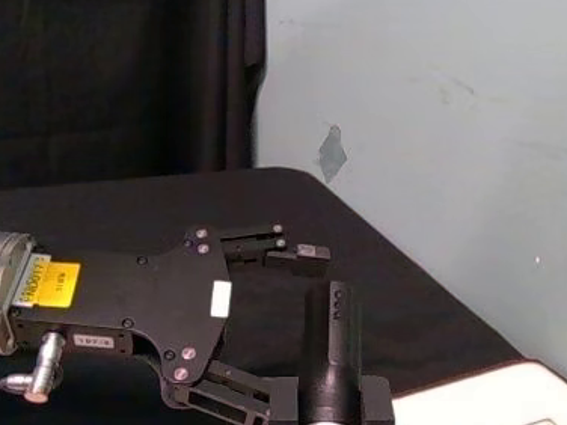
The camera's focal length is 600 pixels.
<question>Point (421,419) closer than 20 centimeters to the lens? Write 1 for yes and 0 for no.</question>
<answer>0</answer>
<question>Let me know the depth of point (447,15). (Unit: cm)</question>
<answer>50.5 centimeters</answer>
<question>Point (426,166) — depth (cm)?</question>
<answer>55.9 centimeters</answer>
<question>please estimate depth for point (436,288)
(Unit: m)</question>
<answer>0.540 meters</answer>
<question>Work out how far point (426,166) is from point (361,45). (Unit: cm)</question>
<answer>16.2 centimeters</answer>
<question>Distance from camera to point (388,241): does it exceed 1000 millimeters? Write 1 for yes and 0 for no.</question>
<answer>0</answer>
